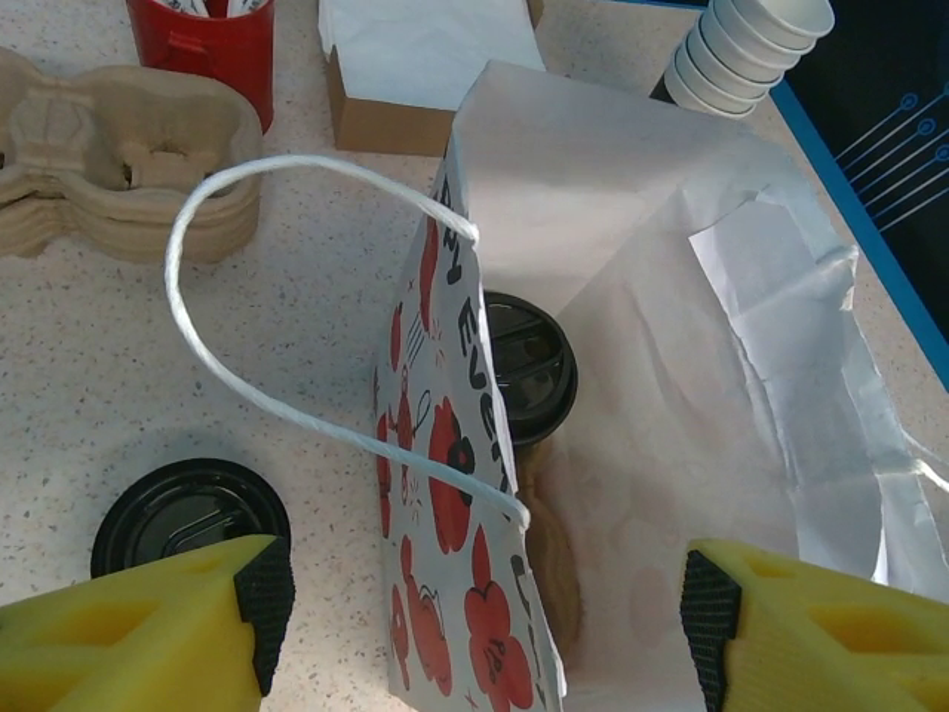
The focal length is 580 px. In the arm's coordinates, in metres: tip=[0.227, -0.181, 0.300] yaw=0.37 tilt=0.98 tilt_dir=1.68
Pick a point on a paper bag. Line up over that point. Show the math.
Paper bag: pixel (687, 260)
Spot straight below the gripper: (311, 615)
Offset right in the picture ≈ 0.128 m
Offset up in the picture ≈ 0.145 m
Picture right, in the arm's axes = (cos(yaw), sin(yaw)) = (cos(0.37), sin(0.37)) = (0.932, 0.362)
Picture up, in the arm's axes = (-sin(yaw), cos(yaw)) = (-0.362, 0.932)
Move = offset right × picture right + offset up × picture up = 0.128 × (0.932, 0.362) + 0.145 × (-0.362, 0.932) = (0.067, 0.181) m
Goal = tip + move = (0.227, -0.181) + (0.067, 0.181) = (0.294, 0.000) m
Distance to move = √(0.067² + 0.181²) = 0.193 m
Already lined up (within 0.02 m)? 0.193 ≥ 0.02, so no
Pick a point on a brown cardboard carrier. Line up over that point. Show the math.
Brown cardboard carrier: pixel (107, 149)
Spot straight below the gripper: (311, 615)
Offset right in the picture ≈ -0.156 m
Offset up in the picture ≈ 0.245 m
Picture right, in the arm's axes = (cos(yaw), sin(yaw)) = (cos(0.37), sin(0.37)) = (0.932, 0.362)
Picture up, in the arm's axes = (-sin(yaw), cos(yaw)) = (-0.362, 0.932)
Move = offset right × picture right + offset up × picture up = -0.156 × (0.932, 0.362) + 0.245 × (-0.362, 0.932) = (-0.234, 0.172) m
Goal = tip + move = (0.227, -0.181) + (-0.234, 0.172) = (-0.007, -0.009) m
Distance to move = √((-0.234)² + 0.172²) = 0.290 m
Already lined up (within 0.02 m)? 0.290 ≥ 0.02, so no
